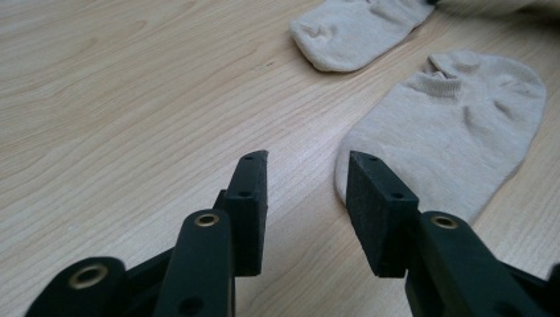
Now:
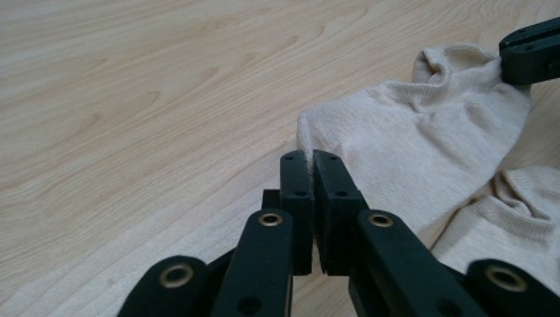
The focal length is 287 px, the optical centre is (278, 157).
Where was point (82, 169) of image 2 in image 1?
[87, 76]
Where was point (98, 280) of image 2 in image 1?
[110, 143]
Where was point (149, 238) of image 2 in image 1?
[148, 115]
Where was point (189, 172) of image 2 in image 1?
[176, 73]
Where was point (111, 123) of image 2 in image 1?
[107, 44]
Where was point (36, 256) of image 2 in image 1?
[59, 131]
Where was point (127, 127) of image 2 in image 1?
[121, 46]
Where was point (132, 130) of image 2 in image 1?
[126, 48]
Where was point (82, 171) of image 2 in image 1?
[87, 77]
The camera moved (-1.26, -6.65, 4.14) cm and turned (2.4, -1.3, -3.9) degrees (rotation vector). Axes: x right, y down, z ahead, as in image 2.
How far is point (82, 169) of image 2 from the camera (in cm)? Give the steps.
In image 1: (87, 76)
Lens distortion: small
Corrected for the turn = (87, 76) rotated by (-2.4, 1.3, 3.9) degrees = (104, 78)
Shift in y = 78 - 169 = -91 px
Pixels from centre = 78 - 157 = -79 px
Depth = (focal length * move down - pixels from centre * move ahead) / shift = (287 * (-6.65) - (-79) * 4.14) / (-91) = (-1908.55 - (-327.06)) / (-91) = -1581.49 / (-91) = 17.4 cm
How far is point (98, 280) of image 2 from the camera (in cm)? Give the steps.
In image 1: (110, 143)
Lens distortion: small
Corrected for the turn = (110, 143) rotated by (-2.4, 1.3, 3.9) degrees = (120, 144)
Shift in y = 144 - 280 = -136 px
Pixels from centre = 144 - 157 = -13 px
Depth = (focal length * move down - pixels from centre * move ahead) / shift = (287 * (-6.65) - (-13) * 4.14) / (-136) = (-1908.55 - (-53.82)) / (-136) = -1854.73 / (-136) = 13.6 cm
